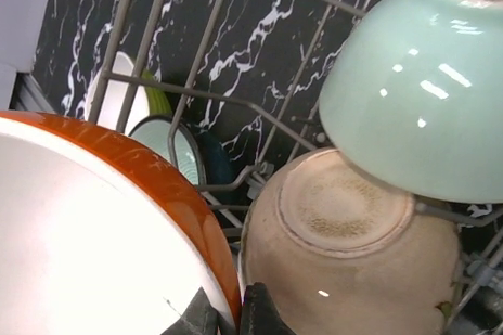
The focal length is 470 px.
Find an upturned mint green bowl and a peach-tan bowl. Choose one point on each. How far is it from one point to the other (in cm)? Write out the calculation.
Upturned mint green bowl: pixel (459, 80), depth ≈ 17.0 cm
Peach-tan bowl: pixel (351, 255), depth ≈ 18.9 cm
Difference across the image ≈ 7.3 cm
Depth difference = 18.9 − 17.0 = 1.9 cm
Straight-line distance = √(difference across the image² + depth difference²) = √(7.3² + 1.9²) = 7.5 cm
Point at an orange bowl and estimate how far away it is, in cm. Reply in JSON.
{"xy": [37, 255], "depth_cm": 16.5}
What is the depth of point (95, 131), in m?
0.112
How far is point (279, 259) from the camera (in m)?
0.203
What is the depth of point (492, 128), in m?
0.171
